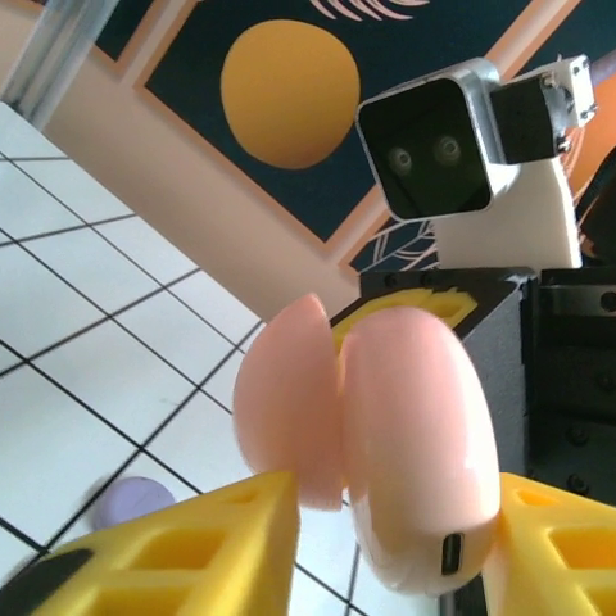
The real width of the pink case at [416, 449] is roughly 2.0 in.
The range from the camera to the pink case at [416, 449] is 2.8 in.
